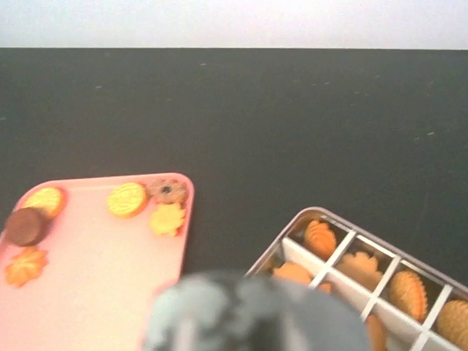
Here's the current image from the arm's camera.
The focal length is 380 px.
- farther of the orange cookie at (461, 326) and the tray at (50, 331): the tray
